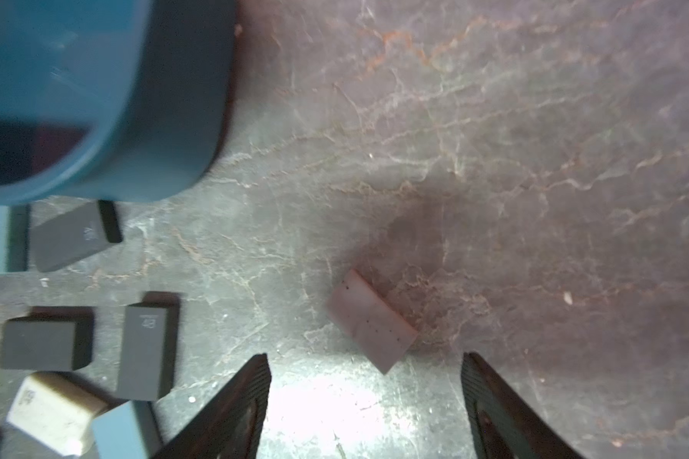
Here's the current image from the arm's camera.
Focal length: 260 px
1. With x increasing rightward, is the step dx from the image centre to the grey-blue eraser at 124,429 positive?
No
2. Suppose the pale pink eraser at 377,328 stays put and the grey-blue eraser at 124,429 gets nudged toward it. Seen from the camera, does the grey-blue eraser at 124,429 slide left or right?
Right
